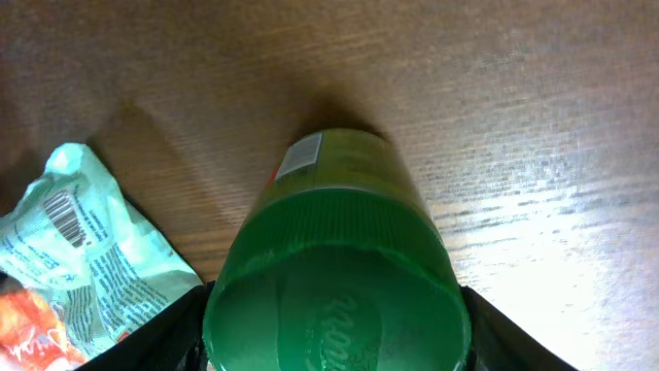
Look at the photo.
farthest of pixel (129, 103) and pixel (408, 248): pixel (129, 103)
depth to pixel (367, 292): 7 centimetres
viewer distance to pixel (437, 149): 15 centimetres
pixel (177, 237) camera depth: 18 centimetres
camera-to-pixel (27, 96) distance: 15 centimetres
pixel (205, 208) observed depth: 17 centimetres
